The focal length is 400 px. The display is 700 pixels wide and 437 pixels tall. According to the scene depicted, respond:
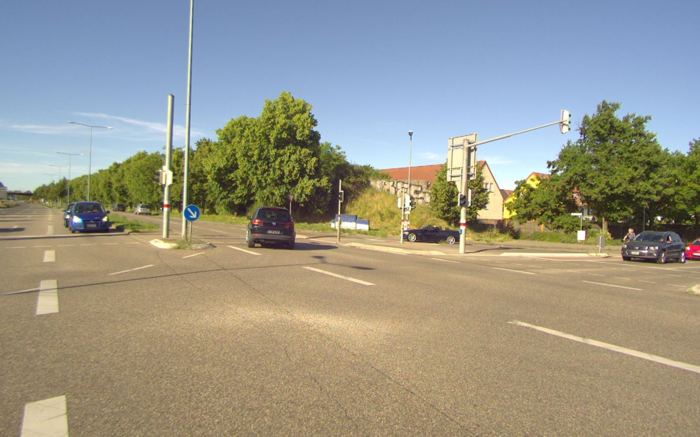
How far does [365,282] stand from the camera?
904cm

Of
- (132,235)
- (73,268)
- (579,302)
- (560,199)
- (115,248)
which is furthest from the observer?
(560,199)

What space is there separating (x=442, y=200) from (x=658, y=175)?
21.8 meters

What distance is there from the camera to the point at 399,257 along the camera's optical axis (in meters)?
15.6

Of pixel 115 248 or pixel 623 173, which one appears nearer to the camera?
pixel 115 248

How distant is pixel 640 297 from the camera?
9.37 m

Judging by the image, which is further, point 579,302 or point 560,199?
point 560,199

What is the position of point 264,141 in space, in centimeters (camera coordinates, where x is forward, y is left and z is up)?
(3889, 836, 716)

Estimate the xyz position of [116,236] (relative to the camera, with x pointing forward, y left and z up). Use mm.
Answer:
(17343, 10189, -756)

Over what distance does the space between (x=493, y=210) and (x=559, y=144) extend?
22.6m

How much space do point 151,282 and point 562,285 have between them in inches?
382

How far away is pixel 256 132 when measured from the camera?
123 feet

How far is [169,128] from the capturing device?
58.9ft

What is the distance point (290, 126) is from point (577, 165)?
92.2 ft

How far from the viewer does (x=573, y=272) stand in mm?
13715

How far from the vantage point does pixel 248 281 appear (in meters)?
8.24

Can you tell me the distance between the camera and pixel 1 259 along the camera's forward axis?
399 inches

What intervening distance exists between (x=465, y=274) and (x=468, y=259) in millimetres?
4536

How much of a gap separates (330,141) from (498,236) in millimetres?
23865

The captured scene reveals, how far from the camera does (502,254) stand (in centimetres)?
2098

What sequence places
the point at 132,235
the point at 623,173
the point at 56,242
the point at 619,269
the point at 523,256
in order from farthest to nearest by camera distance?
the point at 623,173
the point at 523,256
the point at 132,235
the point at 619,269
the point at 56,242

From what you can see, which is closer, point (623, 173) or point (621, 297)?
point (621, 297)

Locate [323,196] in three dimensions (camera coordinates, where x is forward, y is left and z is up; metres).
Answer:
(39.01, 2.59, 2.05)
